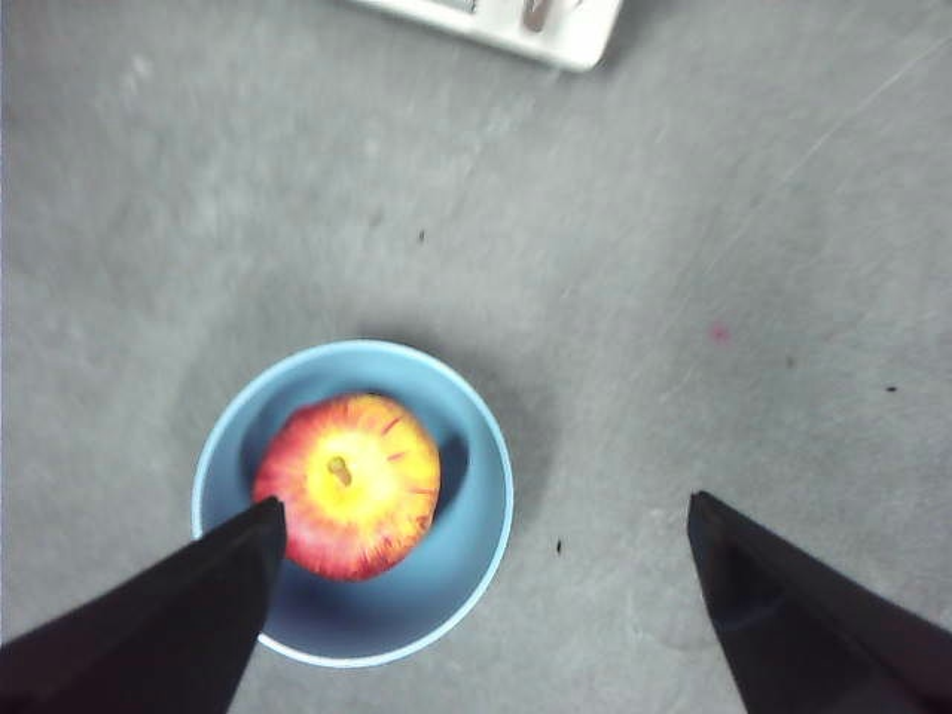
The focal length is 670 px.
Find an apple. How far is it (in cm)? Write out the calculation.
Position in the image: (351, 461)
Endpoints: (285, 420), (412, 548)
Apparent span = sqrt((412 - 285)^2 + (548 - 420)^2) = 180 px
Actual span: about 6.8 cm
Depth = focal length * actual span / apparent span = 670 * 6.8 / 180 = 25.3 cm
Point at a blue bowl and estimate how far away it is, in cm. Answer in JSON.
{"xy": [329, 624], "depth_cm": 25.7}
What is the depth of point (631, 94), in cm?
37.0
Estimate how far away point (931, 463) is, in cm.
33.2
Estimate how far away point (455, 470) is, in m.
0.298
